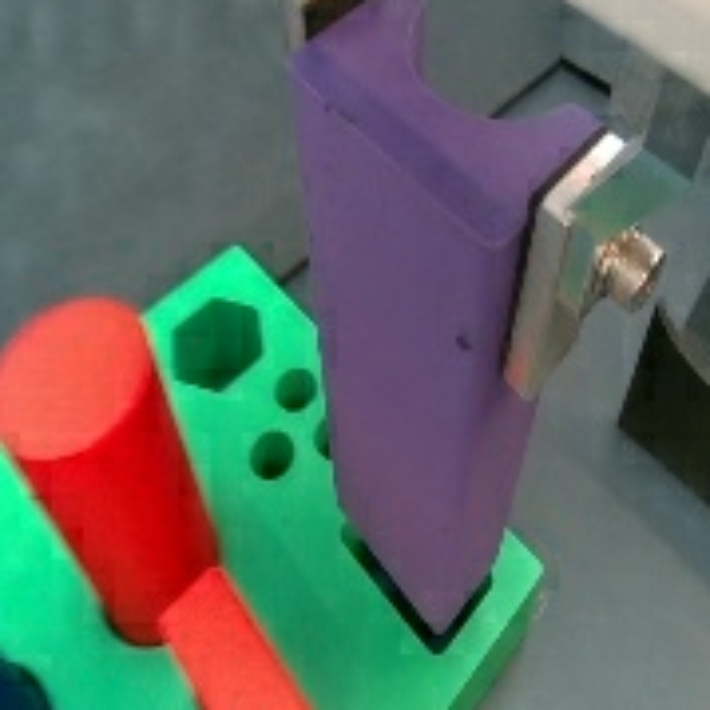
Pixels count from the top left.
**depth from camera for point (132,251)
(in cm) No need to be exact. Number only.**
38

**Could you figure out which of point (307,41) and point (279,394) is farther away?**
point (279,394)

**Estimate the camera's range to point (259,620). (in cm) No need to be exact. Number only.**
26

